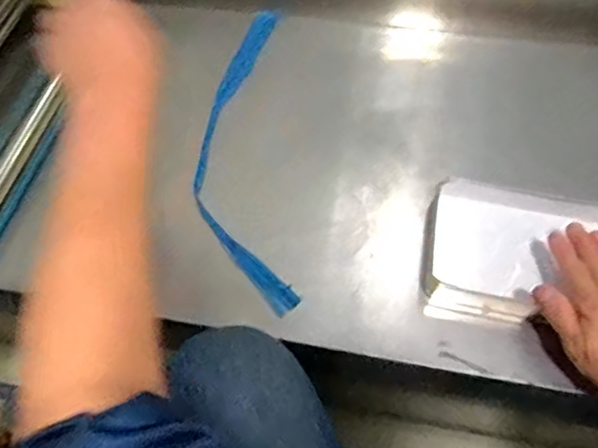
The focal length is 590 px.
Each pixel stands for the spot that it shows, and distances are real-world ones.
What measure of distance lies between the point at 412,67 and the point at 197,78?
0.890 ft

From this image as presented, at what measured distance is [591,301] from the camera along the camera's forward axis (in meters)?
0.53

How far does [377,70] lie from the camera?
73.8 centimetres

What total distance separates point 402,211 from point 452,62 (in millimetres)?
231

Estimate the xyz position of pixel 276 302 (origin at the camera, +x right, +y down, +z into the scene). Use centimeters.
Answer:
(-2.3, 7.3, 57.2)

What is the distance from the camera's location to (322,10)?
84.0cm

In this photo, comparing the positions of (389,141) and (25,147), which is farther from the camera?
(389,141)

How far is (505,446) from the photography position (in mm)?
855

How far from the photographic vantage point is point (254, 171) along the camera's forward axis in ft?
2.08

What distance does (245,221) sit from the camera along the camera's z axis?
24.09 inches

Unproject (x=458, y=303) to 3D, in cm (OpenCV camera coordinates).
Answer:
(14.6, 7.2, 57.9)

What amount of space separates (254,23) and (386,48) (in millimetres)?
175

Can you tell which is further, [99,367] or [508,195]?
[508,195]

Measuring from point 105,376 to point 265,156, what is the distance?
39.7 cm

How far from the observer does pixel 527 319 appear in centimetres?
57.1

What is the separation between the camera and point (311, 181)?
2.077 feet

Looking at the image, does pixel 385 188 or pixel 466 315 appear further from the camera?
pixel 385 188

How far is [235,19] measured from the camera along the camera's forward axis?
77.2 cm

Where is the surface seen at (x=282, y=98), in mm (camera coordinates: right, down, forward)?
(-19, -146, 676)

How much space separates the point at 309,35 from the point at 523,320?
41.1 cm

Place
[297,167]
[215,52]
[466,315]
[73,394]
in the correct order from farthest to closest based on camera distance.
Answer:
[215,52], [297,167], [466,315], [73,394]

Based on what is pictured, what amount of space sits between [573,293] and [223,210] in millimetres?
328

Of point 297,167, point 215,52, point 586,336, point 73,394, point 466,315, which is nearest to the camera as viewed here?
point 73,394
